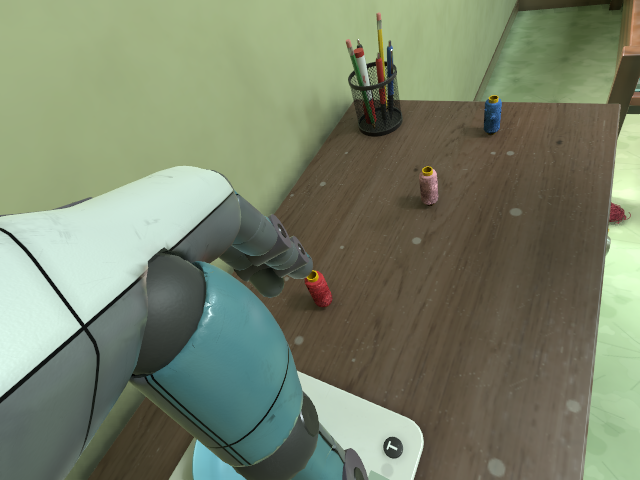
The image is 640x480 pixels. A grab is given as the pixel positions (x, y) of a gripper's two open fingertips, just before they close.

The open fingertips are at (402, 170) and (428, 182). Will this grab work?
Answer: No

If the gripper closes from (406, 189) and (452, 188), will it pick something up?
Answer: Yes

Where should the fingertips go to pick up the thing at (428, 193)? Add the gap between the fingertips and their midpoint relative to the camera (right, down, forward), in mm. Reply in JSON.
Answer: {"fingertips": [[412, 190], [445, 186]], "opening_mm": 44, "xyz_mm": [151, -72, 535]}

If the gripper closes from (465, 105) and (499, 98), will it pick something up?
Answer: No

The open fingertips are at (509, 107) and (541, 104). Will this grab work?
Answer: No

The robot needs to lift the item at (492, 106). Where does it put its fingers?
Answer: [[477, 117], [508, 115]]

